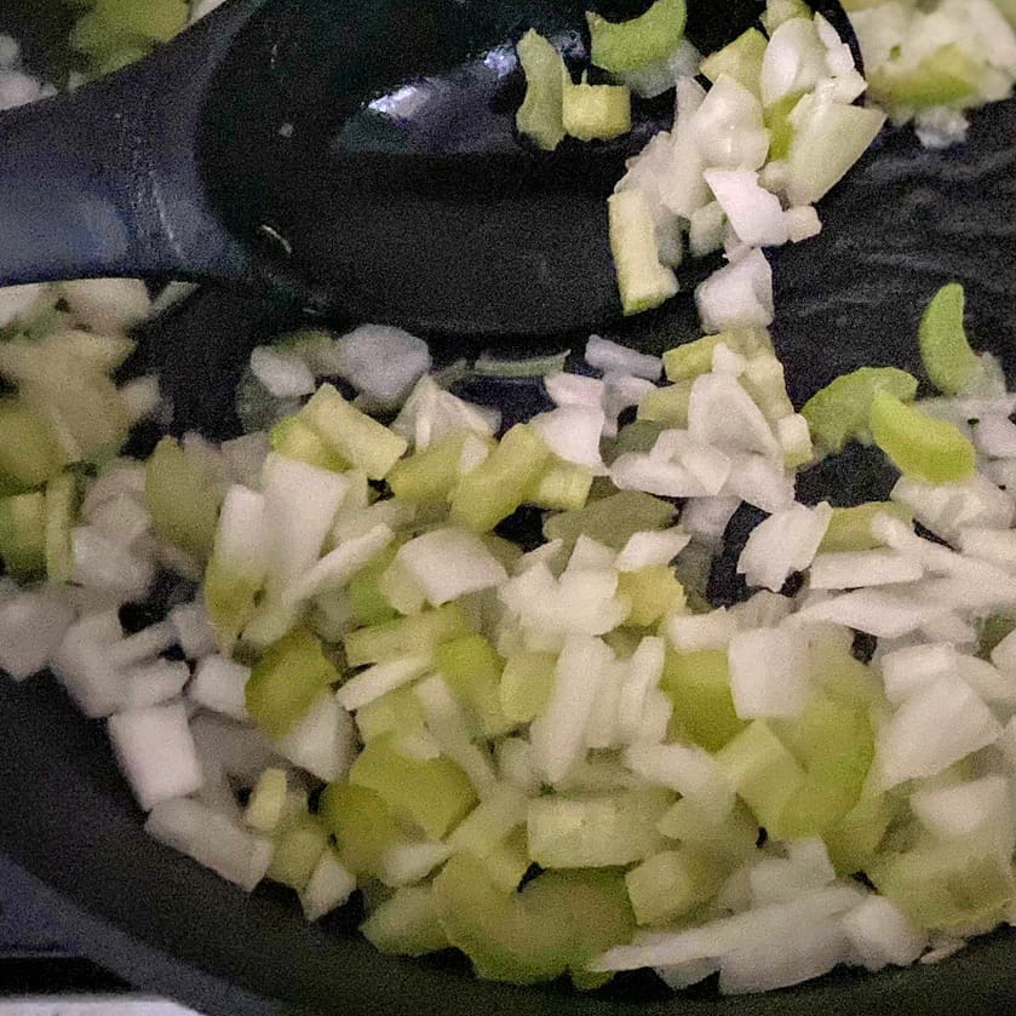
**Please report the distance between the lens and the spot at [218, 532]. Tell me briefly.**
Its depth is about 33.3 cm.

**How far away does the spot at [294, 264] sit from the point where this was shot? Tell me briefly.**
Depth: 34.0 cm.

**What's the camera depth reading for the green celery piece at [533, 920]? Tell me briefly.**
Approximately 30.3 cm.

